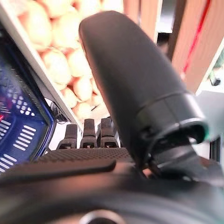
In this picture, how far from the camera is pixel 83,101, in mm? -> 427 millimeters.
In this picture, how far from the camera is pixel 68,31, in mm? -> 272 millimeters.
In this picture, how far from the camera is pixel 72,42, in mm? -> 287 millimeters.
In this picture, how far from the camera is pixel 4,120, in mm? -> 511 millimeters.
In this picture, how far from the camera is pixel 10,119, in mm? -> 517 millimeters.
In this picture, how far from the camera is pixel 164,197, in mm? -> 49 millimeters.
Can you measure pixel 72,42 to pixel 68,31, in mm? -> 22 millimeters.
